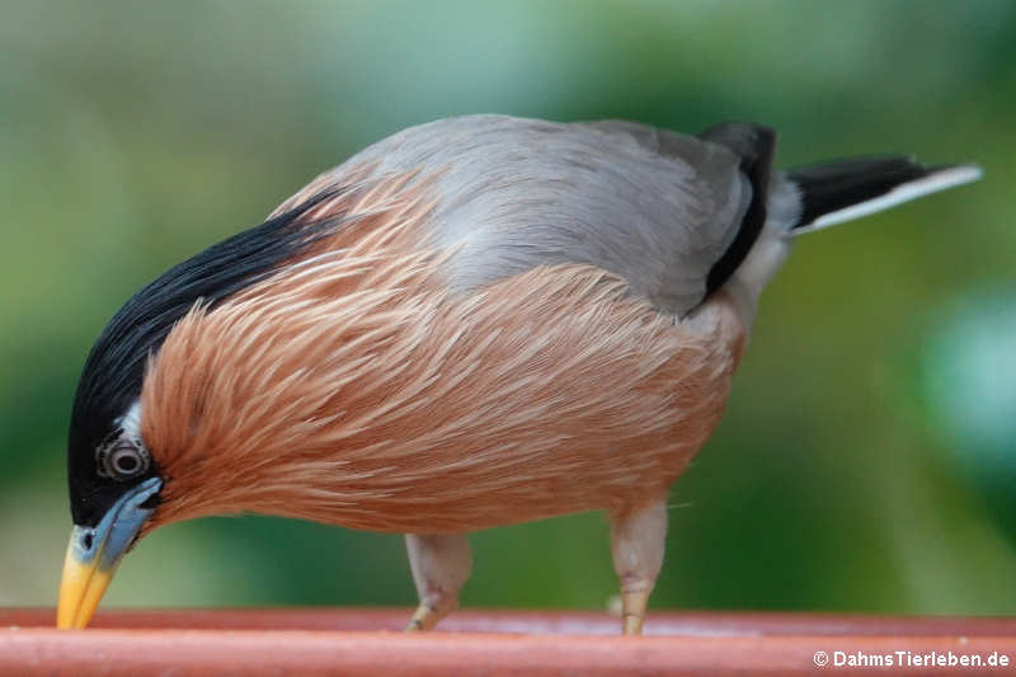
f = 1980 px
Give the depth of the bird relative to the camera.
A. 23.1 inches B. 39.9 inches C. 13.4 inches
C.

